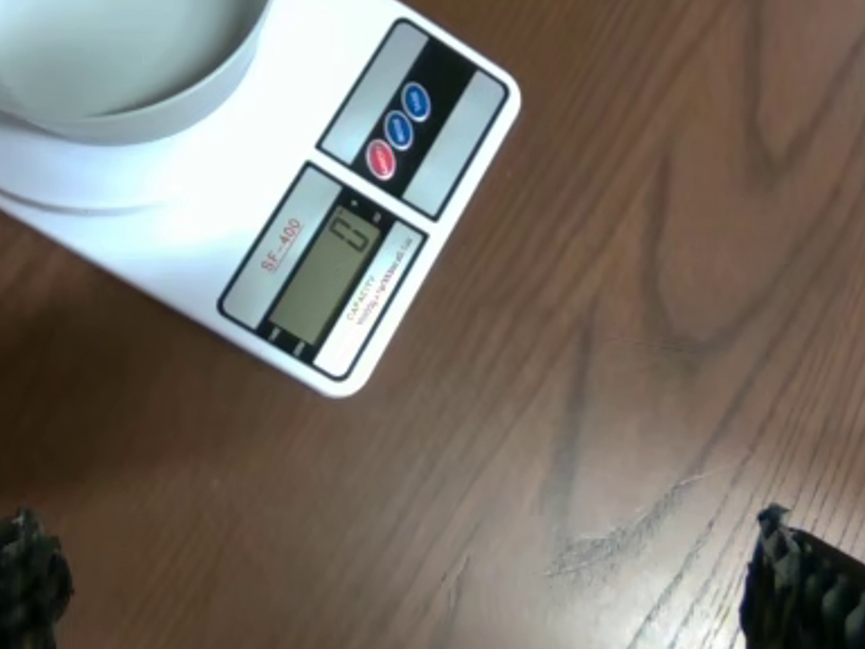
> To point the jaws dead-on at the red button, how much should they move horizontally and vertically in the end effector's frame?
1.4 cm to the left, 0.1 cm up
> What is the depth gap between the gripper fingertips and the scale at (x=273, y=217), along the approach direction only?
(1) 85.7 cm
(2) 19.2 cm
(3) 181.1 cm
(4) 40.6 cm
2
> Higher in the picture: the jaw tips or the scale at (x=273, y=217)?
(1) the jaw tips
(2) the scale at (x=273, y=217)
2
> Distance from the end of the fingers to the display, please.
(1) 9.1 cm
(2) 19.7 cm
2
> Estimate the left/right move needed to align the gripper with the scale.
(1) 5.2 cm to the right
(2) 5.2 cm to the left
2
